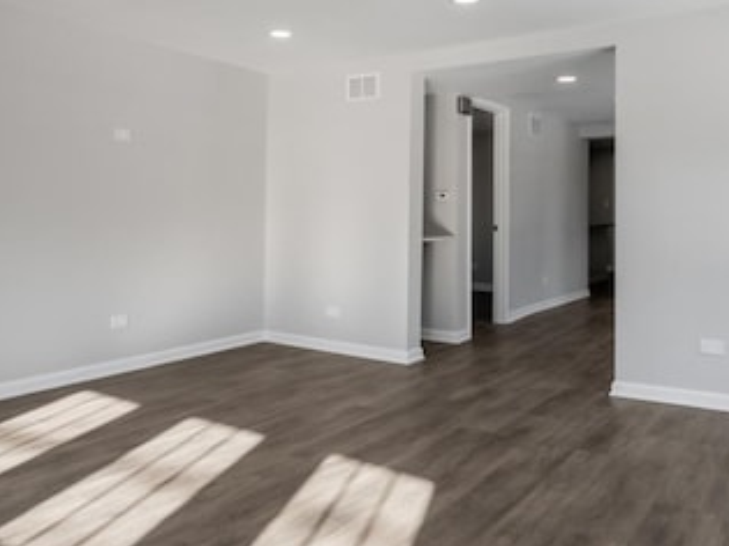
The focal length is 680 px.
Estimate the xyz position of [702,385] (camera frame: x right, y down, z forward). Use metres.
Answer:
(2.15, 0.69, 4.43)

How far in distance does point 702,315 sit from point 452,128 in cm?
306

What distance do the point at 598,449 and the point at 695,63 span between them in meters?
2.52

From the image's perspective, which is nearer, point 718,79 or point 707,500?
point 707,500

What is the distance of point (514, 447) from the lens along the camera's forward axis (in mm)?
3691

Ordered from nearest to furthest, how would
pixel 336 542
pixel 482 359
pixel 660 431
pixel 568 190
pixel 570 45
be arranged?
pixel 336 542 < pixel 660 431 < pixel 570 45 < pixel 482 359 < pixel 568 190

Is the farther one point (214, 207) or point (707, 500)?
point (214, 207)

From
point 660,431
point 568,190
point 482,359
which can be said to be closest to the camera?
point 660,431

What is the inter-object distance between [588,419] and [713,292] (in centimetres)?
116

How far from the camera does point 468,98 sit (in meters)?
6.65

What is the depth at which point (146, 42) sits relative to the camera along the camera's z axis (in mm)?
5187

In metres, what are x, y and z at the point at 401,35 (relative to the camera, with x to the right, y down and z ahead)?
(0.28, -1.78, 4.92)

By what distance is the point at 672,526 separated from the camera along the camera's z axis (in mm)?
2791

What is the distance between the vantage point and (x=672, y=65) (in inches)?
171

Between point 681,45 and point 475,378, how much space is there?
8.93ft

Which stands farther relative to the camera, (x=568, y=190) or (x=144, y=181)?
(x=568, y=190)

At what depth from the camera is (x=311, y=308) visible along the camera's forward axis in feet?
20.6

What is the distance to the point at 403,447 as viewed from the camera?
12.1ft

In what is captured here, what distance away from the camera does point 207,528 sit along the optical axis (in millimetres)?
2754

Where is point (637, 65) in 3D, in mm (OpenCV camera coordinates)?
(1840, -1405, 4460)

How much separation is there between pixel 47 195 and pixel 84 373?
1.30 m

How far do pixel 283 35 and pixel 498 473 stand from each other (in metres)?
3.38

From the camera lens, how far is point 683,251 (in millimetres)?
4426
